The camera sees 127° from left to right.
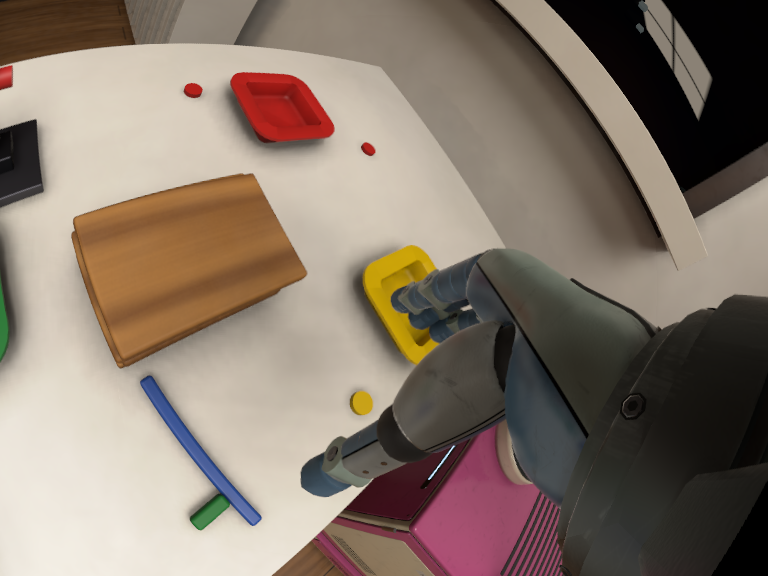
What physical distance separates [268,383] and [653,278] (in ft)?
2.630

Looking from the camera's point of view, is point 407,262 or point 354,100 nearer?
point 407,262

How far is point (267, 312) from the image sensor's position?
30.3 centimetres

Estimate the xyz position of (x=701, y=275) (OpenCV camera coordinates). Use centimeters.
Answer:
(71.0, -2.8, 54.7)

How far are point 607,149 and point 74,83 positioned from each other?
0.912 m

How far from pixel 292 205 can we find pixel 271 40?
3.688ft

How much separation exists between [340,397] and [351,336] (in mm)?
66

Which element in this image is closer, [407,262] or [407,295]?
[407,295]

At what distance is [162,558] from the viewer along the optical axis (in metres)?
0.159

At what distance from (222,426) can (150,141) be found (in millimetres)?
286

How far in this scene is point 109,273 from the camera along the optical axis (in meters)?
0.163

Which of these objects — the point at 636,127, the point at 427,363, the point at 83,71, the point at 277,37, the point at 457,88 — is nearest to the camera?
the point at 427,363

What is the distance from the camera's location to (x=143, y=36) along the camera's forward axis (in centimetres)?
90.3

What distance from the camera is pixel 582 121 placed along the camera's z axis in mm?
612

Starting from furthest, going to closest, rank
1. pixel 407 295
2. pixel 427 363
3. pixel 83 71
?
1. pixel 83 71
2. pixel 407 295
3. pixel 427 363

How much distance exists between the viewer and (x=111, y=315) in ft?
0.512

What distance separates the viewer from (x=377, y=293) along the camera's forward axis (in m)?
0.358

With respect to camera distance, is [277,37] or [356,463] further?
[277,37]

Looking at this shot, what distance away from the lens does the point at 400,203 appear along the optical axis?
19.82 inches

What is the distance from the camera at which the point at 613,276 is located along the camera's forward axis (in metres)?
0.689

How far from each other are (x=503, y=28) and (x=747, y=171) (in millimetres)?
621

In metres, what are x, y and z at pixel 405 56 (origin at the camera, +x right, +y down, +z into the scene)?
(0.058, -0.624, 0.792)

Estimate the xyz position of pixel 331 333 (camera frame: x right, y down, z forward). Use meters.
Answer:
(-0.052, 0.045, 0.339)
